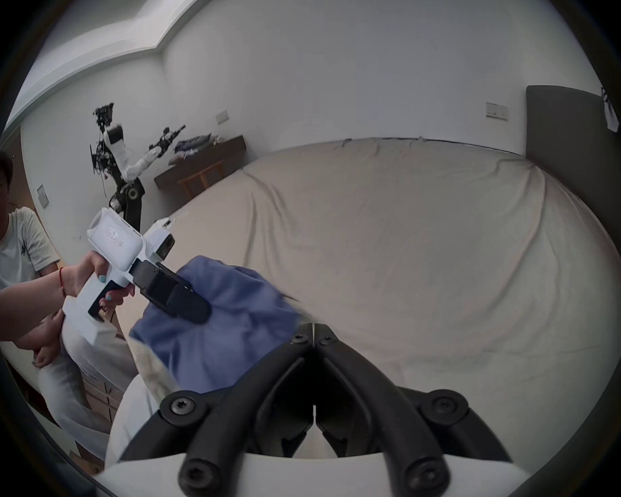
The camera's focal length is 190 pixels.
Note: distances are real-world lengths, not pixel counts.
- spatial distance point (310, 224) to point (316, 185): 0.24 m
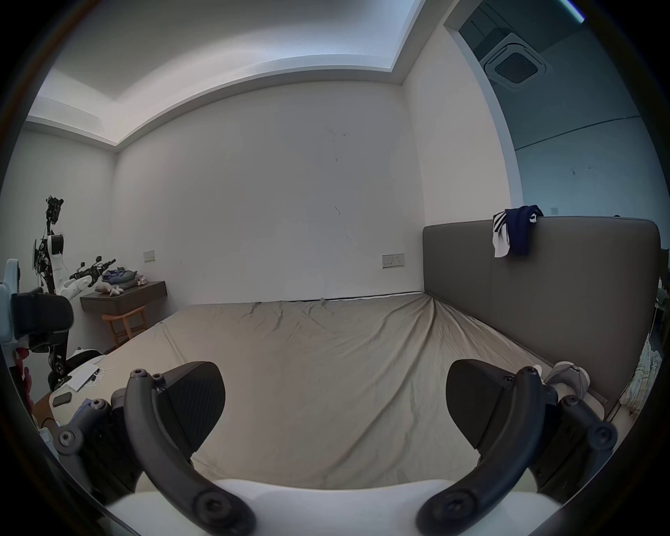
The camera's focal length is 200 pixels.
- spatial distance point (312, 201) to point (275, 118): 0.79 m
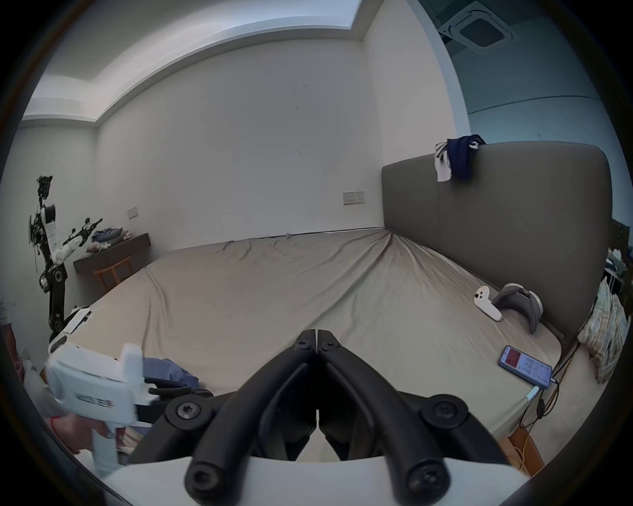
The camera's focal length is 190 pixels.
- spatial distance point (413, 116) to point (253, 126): 1.16 m
